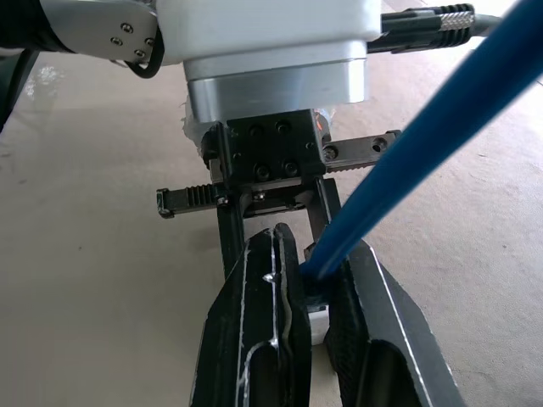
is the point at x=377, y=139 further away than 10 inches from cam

No.

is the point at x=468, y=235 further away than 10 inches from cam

No.

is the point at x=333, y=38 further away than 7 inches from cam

No.

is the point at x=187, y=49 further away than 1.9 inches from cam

Yes.

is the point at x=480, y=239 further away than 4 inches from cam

Yes.

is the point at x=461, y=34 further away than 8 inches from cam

No.

